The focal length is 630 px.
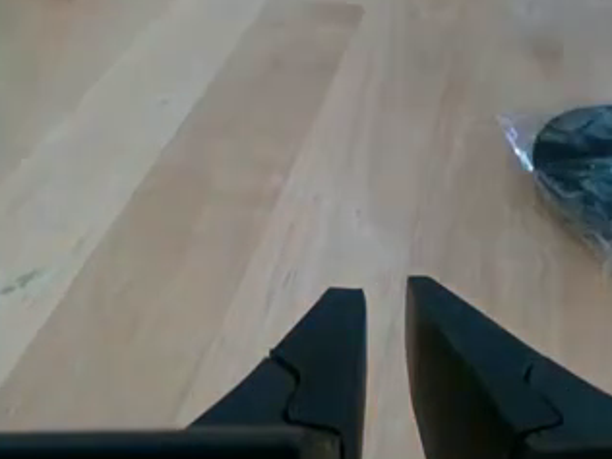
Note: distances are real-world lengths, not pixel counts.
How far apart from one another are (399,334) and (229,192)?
7.7 centimetres

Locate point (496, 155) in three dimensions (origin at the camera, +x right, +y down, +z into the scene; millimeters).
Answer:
(71, -27, 231)

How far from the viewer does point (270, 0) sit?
0.312 m

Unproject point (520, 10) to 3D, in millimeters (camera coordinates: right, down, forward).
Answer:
(108, -110, 306)

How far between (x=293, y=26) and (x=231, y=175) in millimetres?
107

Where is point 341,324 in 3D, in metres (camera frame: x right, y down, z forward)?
(0.005, 0.013, 0.086)

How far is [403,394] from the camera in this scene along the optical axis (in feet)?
0.547

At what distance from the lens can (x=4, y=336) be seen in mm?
178

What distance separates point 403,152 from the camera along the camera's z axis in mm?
231

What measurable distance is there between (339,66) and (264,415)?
0.227 m

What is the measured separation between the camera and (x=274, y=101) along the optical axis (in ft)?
0.831

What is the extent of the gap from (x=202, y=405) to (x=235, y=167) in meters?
0.091

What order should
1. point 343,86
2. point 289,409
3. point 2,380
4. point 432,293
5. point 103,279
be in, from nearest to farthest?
1. point 289,409
2. point 432,293
3. point 2,380
4. point 103,279
5. point 343,86

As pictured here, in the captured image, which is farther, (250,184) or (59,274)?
(250,184)

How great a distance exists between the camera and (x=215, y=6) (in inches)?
12.07

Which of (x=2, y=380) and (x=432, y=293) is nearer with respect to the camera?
(x=432, y=293)

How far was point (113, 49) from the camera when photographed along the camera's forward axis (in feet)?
0.916

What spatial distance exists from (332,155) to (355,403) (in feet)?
0.550

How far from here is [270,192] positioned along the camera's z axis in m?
0.217

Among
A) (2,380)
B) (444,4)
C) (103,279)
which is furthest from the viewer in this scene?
(444,4)

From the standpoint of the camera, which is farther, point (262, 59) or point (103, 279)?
point (262, 59)

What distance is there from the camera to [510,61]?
274 millimetres
